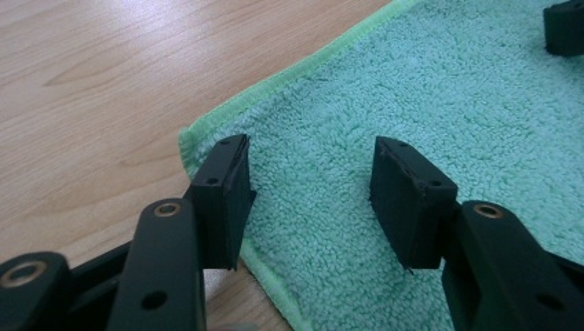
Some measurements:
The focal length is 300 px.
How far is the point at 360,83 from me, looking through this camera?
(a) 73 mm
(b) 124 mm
(b)

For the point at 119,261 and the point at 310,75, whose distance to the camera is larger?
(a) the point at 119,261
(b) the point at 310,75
(b)

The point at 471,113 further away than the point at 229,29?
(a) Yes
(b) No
(b)

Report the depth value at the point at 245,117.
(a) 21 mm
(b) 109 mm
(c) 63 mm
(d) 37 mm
(b)

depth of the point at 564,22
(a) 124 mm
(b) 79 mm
(a)

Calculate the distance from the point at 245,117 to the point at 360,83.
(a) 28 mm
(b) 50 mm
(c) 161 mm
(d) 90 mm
(b)

